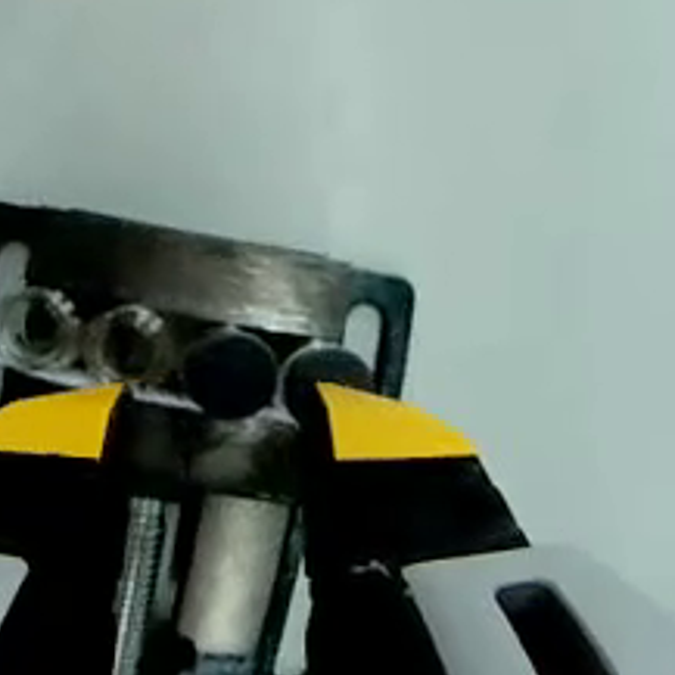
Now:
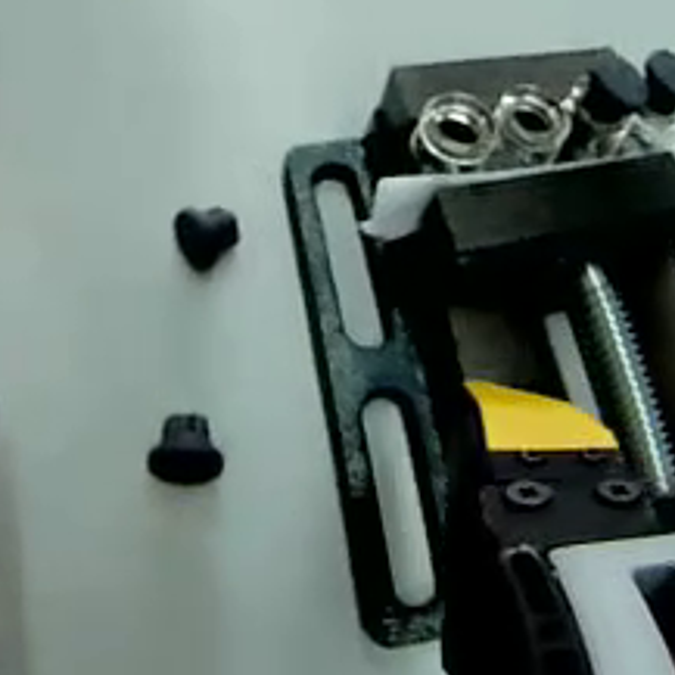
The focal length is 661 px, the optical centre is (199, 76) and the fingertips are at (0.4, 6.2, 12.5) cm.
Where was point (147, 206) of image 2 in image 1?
out of view
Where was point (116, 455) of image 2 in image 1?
out of view
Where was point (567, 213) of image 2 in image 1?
[123, 446]
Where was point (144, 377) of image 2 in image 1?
out of view
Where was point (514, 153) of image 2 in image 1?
[93, 372]
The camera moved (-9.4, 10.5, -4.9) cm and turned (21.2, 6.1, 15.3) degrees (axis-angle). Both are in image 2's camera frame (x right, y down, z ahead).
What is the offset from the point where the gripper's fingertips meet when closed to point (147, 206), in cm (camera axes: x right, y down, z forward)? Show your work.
Match in image 1: out of view, so can't triangulate
Estimated depth: about 20.5 cm
Right of the camera = (x - centre x) * depth / focal length = (147 - 199) * 20.5 / 661 = -1.6 cm
Down from the camera = (y - centre y) * depth / focal length = (206 - 76) * 20.5 / 661 = 4.0 cm
Offset = (right, down, depth) - fingertips = (-1.6, 4.0, 20.5) - (0.4, 6.2, 12.5) = (-2.0, -2.2, 8.0) cm
If I closed now, would that point be between the fingertips? no
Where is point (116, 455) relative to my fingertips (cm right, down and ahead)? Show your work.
Match in image 1: out of view, so can't triangulate
Estimated depth: about 15.3 cm
Right of the camera: about -2.2 cm
Down from the camera: about 10.0 cm
Offset = (right, down, depth) - fingertips = (-2.2, 10.0, 15.3) - (0.4, 6.2, 12.5) = (-2.6, 3.8, 2.8) cm
If I closed now, would that point be between the fingertips? no
